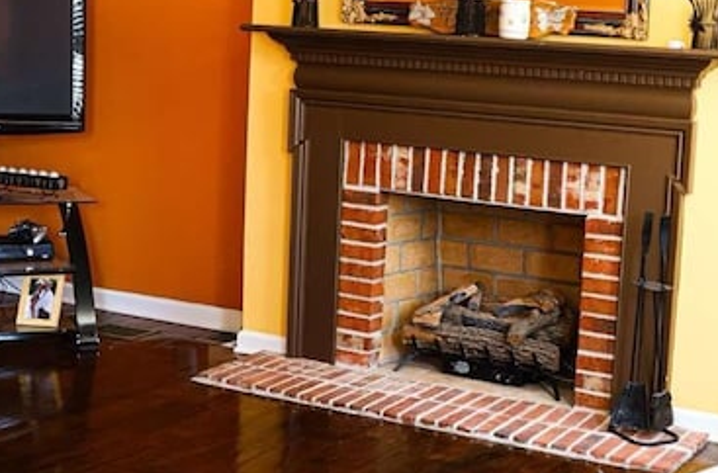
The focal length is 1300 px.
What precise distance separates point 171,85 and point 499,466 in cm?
241

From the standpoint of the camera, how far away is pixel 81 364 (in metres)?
4.82

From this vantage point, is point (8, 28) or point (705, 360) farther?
point (8, 28)

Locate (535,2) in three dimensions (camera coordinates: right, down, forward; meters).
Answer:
(0.58, -0.77, 4.22)

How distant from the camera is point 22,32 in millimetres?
5089

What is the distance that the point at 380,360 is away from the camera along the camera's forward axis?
4.84 meters

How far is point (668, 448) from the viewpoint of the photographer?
13.1 ft

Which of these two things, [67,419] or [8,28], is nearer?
[67,419]

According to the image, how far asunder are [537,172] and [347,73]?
0.80 meters

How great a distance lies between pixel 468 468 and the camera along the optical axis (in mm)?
3819

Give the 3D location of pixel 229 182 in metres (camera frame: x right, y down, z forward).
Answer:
(-0.53, -0.22, 5.39)

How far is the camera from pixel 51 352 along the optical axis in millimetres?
4977

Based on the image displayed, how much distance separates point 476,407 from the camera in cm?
433

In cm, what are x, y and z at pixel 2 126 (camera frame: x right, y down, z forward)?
(-137, -43, 511)

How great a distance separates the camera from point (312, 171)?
480 centimetres

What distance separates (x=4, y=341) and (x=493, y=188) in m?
1.97

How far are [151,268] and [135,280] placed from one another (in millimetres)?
100

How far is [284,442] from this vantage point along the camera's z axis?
3.98m

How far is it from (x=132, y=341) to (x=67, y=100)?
977 mm

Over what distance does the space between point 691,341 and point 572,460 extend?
1.99 ft
